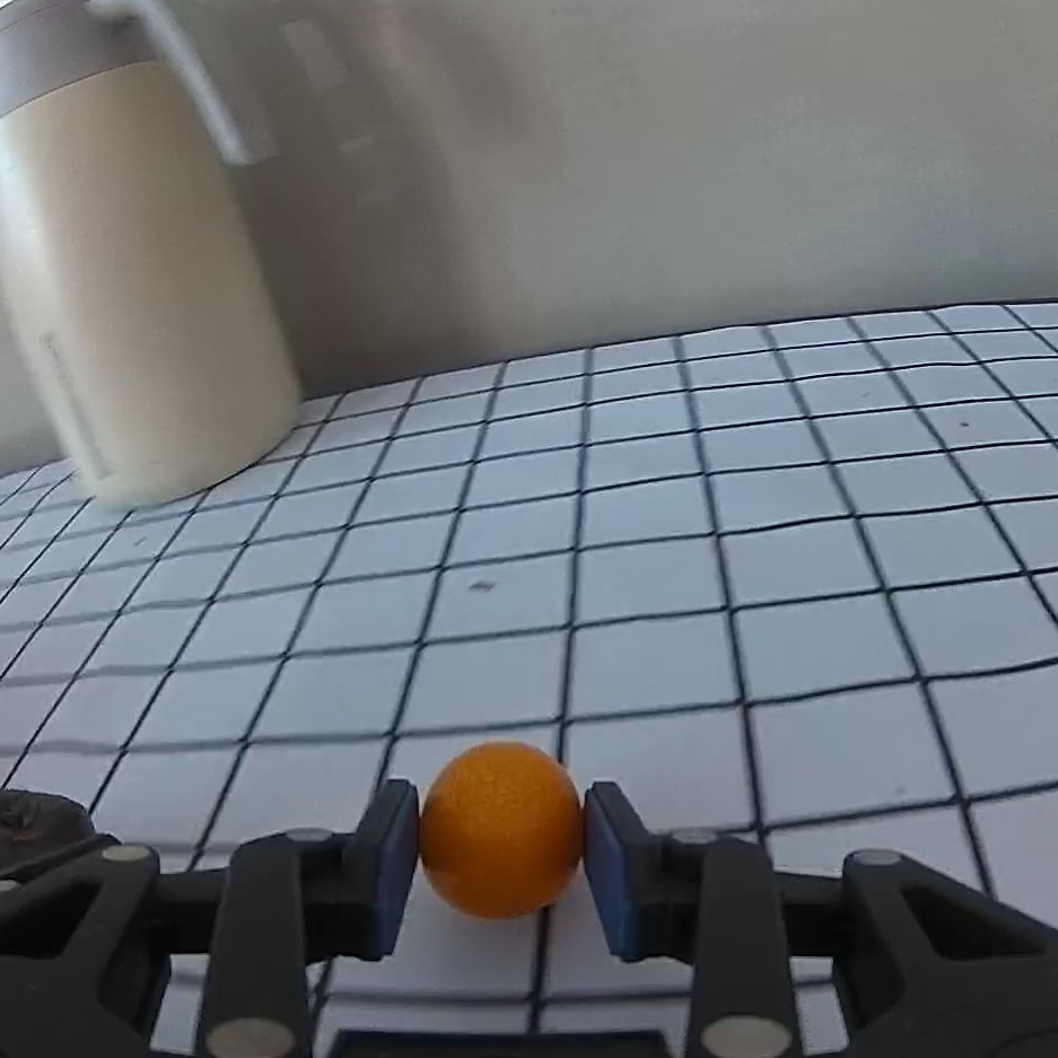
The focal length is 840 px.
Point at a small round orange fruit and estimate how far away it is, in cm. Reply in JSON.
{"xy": [499, 815], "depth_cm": 13.4}
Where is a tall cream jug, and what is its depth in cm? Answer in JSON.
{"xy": [129, 276], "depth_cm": 34.2}
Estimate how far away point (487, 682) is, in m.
0.239
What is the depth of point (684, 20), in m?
0.356
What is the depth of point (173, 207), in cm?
34.2
